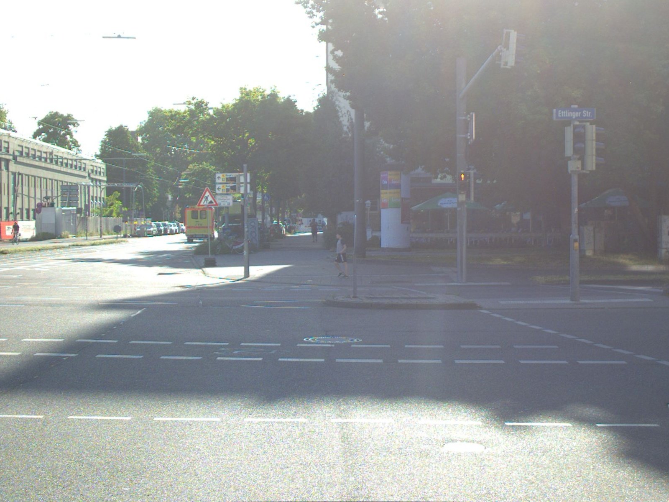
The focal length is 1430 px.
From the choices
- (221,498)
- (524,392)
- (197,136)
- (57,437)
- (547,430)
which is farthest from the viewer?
(197,136)

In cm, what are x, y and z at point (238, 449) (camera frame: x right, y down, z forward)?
(-68, 139, 1013)

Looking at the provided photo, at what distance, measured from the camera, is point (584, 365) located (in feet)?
53.3

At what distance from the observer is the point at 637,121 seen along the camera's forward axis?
4242cm

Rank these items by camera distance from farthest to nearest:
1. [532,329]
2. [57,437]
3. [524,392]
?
[532,329] → [524,392] → [57,437]

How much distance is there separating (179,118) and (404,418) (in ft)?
224

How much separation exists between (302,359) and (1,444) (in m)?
6.80

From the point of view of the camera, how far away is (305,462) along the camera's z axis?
9542mm

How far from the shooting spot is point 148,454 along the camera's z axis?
9756mm

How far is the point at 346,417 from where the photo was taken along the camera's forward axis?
464 inches

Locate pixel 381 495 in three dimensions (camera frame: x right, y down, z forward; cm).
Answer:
(27, 142, 838)

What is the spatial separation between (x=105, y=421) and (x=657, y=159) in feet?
113

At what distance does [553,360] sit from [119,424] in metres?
6.99

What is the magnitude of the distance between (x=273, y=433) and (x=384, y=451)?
3.49 feet

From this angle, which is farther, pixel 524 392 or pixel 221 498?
pixel 524 392

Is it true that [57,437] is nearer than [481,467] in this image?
No

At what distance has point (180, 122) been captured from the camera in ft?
257

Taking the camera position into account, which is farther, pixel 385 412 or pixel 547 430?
pixel 385 412

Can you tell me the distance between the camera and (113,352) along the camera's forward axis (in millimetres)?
16973

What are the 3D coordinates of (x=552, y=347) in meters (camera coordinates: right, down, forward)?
(2.78, 1.22, 18.30)

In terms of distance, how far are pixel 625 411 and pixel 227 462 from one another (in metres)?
4.35

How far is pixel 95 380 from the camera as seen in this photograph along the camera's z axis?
14225mm

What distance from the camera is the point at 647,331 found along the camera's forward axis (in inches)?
806
